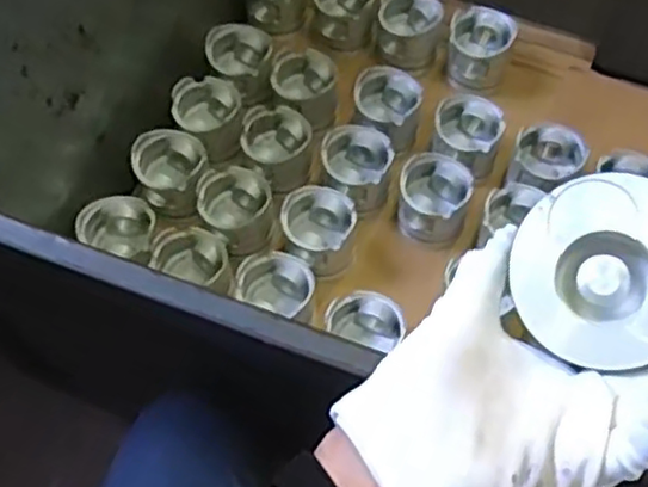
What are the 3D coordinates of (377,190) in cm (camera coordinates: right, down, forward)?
(7.2, -7.0, 103.1)

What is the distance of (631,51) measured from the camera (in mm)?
1573

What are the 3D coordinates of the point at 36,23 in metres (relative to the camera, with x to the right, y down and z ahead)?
(-0.289, -0.221, 0.817)

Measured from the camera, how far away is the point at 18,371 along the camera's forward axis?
45.06 inches

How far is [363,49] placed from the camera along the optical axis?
1196 mm

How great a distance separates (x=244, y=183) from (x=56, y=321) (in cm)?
36.5

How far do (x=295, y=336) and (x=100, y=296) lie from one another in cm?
74.8

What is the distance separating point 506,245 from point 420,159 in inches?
25.49

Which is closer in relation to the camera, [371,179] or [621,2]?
[371,179]

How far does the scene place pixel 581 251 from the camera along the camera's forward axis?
364mm

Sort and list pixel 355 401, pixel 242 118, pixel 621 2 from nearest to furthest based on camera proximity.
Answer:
1. pixel 355 401
2. pixel 242 118
3. pixel 621 2

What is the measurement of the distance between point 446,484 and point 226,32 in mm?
935

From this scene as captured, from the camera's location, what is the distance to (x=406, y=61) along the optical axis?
115.9 centimetres

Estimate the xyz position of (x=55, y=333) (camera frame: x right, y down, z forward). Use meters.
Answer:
(-0.391, 0.133, 1.149)

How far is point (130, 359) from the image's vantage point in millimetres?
1225

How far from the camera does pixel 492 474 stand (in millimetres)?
307

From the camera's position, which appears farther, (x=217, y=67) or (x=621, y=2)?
(x=621, y=2)

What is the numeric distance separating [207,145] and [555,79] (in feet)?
1.71

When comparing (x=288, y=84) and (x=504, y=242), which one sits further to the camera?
(x=288, y=84)

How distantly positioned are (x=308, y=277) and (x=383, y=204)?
0.611 feet

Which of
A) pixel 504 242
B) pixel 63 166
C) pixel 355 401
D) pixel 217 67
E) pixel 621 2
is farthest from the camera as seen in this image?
pixel 621 2

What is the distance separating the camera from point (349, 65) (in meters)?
1.20

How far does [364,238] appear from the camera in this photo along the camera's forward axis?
103.2cm
